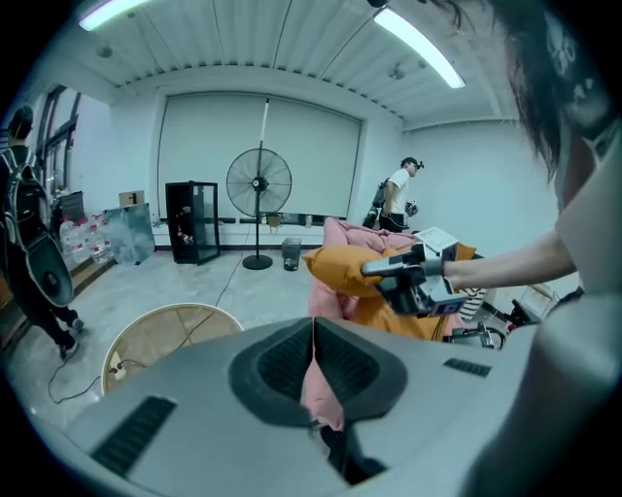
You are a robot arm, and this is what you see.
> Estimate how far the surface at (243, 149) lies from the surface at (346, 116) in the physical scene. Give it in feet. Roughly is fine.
6ft.
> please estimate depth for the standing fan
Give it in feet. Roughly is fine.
5ft.
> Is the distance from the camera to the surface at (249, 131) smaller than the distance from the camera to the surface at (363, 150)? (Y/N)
Y.
